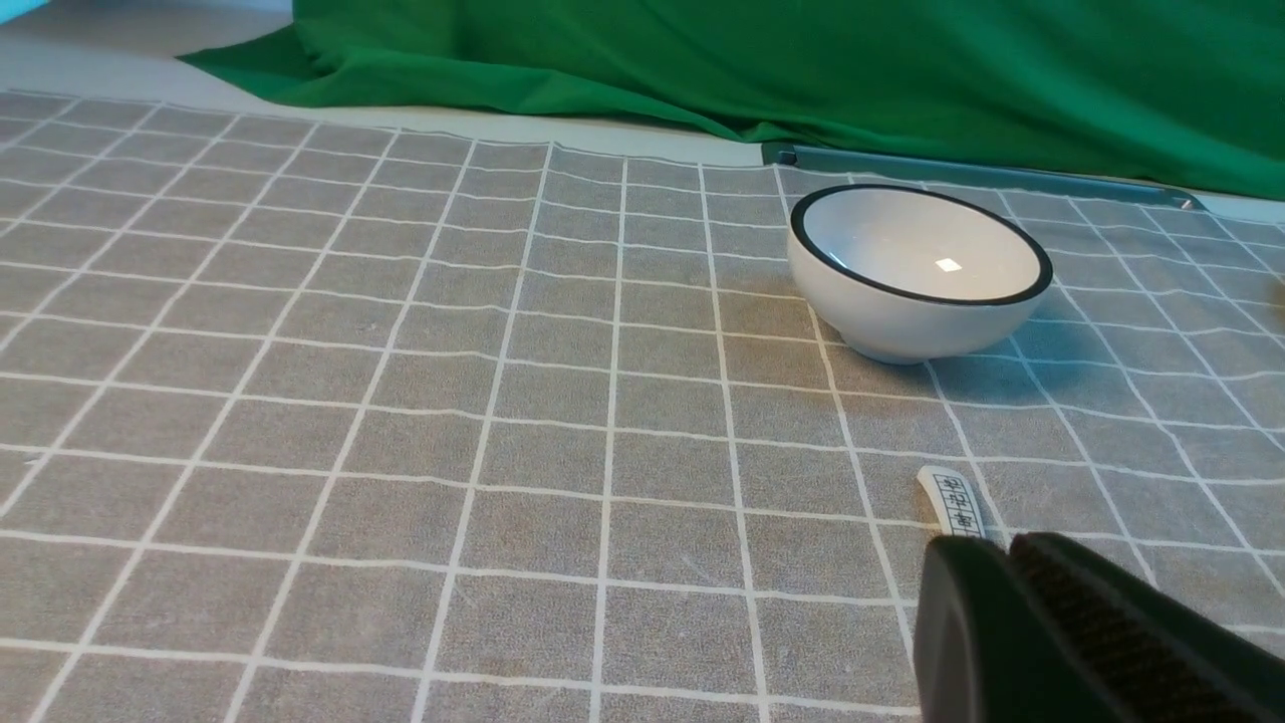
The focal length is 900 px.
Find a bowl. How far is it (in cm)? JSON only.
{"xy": [921, 274], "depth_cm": 43.7}
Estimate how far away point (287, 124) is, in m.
0.549
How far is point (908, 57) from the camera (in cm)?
59.4
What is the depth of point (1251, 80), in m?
0.603
